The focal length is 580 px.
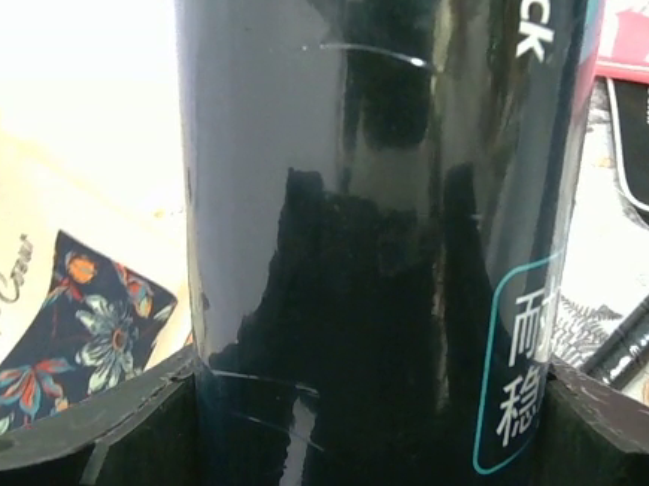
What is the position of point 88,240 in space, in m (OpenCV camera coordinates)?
(-0.190, -0.001, 0.487)

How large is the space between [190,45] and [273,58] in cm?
1.6

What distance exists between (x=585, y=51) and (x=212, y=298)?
0.199ft

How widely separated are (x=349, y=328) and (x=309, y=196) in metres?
0.018

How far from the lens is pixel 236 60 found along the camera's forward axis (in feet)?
0.238

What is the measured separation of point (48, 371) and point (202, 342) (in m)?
0.392

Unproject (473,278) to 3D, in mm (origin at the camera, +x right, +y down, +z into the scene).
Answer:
(19, 5, 74)

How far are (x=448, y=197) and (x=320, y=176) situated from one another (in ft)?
0.051

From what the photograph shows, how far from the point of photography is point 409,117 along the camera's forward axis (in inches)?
2.64

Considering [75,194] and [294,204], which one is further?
[75,194]

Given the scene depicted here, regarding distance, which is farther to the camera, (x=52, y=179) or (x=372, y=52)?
(x=52, y=179)

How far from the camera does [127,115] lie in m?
0.687

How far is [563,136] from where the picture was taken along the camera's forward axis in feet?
0.245

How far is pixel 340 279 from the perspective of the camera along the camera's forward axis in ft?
0.239

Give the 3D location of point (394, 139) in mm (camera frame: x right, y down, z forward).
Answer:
(8, -12, 68)

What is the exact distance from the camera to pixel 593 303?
36.6cm

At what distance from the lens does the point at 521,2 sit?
0.065 m

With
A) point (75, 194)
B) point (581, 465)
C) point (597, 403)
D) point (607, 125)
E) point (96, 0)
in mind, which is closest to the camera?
point (581, 465)

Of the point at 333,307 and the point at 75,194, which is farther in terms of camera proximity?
the point at 75,194

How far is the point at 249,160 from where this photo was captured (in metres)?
0.074

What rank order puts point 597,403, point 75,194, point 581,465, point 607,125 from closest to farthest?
point 581,465 → point 597,403 → point 607,125 → point 75,194

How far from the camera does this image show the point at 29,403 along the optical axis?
42.2 cm

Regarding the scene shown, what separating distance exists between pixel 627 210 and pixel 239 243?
0.385 m
